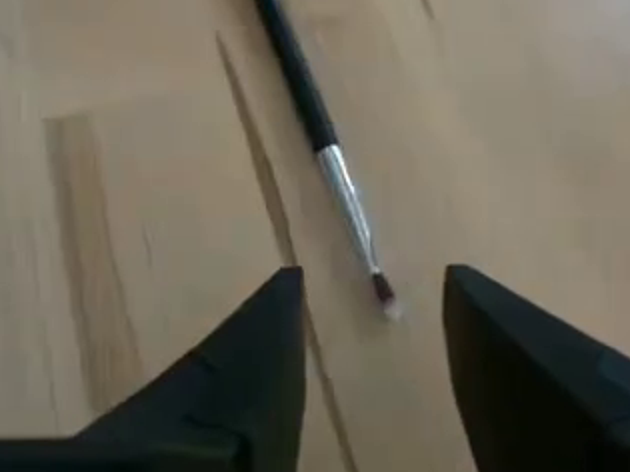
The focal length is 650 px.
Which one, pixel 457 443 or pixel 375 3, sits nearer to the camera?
pixel 457 443

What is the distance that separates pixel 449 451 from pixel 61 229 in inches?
3.70

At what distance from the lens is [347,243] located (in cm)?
14.6

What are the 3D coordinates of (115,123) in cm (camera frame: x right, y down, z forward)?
(-4.7, -2.7, 15.3)

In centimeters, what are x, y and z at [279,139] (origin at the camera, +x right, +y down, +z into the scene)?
(-0.9, -2.3, 15.4)

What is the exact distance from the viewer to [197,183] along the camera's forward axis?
149 millimetres

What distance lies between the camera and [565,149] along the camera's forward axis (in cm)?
15.8

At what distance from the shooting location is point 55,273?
0.14 meters

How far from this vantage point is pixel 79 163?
148mm

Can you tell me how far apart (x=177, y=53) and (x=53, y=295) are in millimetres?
66

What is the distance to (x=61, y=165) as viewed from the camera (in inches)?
5.83

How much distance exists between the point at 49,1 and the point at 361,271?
0.11 meters

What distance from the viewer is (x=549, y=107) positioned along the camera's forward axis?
6.38 inches

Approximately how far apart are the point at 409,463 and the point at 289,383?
58 millimetres

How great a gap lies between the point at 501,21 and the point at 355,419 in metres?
0.11

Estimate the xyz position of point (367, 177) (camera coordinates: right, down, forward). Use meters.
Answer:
(0.012, -0.014, 0.152)

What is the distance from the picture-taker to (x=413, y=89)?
161 mm

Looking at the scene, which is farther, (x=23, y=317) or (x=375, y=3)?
(x=375, y=3)

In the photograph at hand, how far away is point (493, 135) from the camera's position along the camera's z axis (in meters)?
0.16
